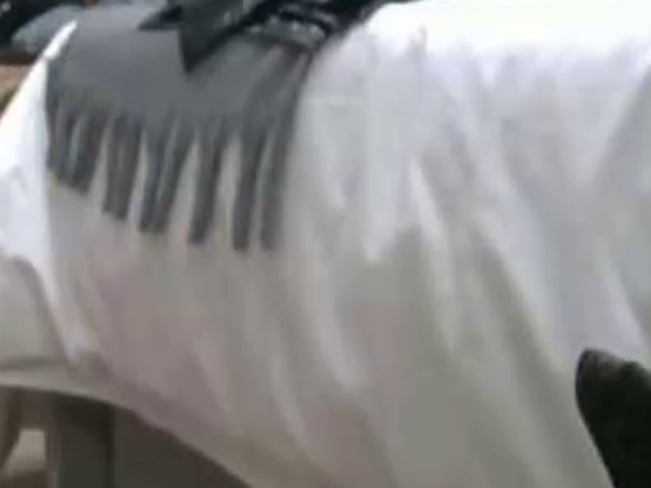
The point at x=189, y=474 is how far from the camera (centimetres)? roughly 100.5 cm
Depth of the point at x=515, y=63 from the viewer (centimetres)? roughly 57.8 cm
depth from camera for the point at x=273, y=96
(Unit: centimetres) roughly 70.2 cm
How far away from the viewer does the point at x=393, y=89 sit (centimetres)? roughly 62.8 cm
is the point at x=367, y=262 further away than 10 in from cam yes
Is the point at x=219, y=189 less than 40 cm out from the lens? no
